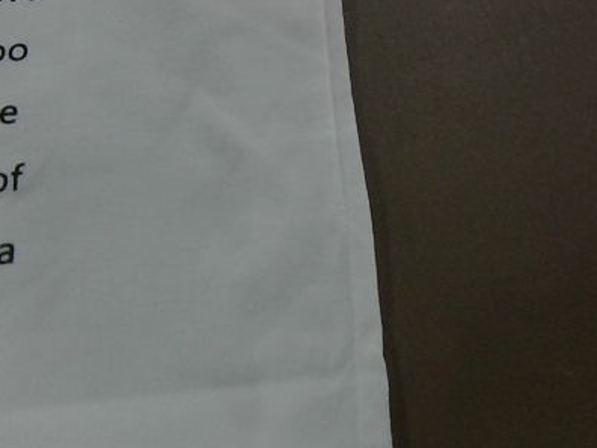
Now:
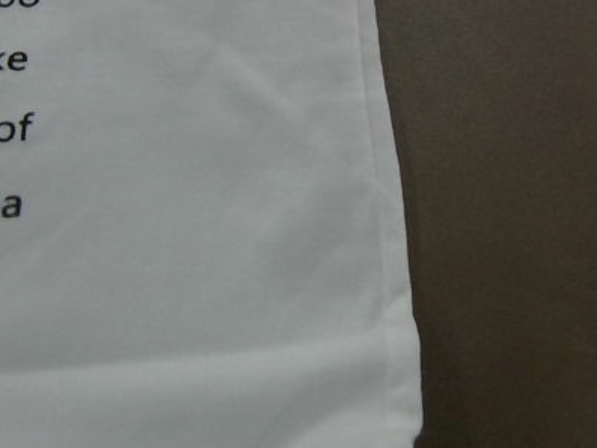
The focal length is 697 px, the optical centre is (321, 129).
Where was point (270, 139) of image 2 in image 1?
[245, 180]
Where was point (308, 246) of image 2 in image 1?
[281, 284]
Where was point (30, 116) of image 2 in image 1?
[21, 167]
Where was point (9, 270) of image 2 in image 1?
[5, 315]
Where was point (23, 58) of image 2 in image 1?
[13, 111]
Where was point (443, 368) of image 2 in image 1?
[412, 400]
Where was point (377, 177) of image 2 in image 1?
[347, 214]
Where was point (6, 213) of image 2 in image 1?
[1, 260]
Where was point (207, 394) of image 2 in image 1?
[187, 429]
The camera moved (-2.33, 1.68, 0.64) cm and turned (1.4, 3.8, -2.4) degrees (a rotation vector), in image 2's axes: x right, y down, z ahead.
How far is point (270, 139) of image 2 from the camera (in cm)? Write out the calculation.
Match in image 1: (245, 180)
Lens distortion: small
Without the rotation = (245, 180) rotated by (-1.4, -3.8, 2.4) degrees = (195, 193)
Disparity in x = 195 - 270 = -75 px
Pixels from centre = 195 - 321 = -126 px
Depth = (focal length * move right - pixels from centre * move ahead) / disparity = (697 * (-2.33) - (-126) * 0.64) / (-75) = (-1624.01 - (-80.64)) / (-75) = -1543.37 / (-75) = 20.6 cm
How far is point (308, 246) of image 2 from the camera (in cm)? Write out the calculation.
Match in image 1: (281, 284)
Lens distortion: small
Without the rotation = (281, 284) rotated by (-1.4, -3.8, 2.4) degrees = (227, 300)
Disparity in x = 227 - 308 = -81 px
Pixels from centre = 227 - 321 = -94 px
Depth = (focal length * move right - pixels from centre * move ahead) / disparity = (697 * (-2.33) - (-94) * 0.64) / (-81) = (-1624.01 - (-60.16)) / (-81) = -1563.85 / (-81) = 19.3 cm
